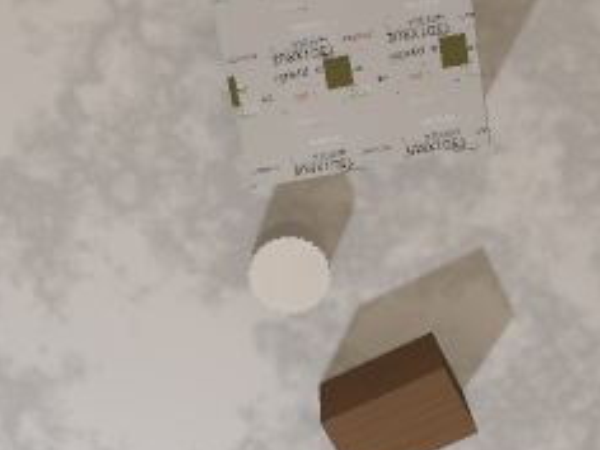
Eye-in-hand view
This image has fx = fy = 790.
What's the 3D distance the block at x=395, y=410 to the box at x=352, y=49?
18.0 centimetres
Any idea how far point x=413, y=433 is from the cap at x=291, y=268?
10.4 centimetres
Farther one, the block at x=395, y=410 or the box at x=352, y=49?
the block
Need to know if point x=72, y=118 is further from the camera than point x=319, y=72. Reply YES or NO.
YES
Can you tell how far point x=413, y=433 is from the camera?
40.2 centimetres
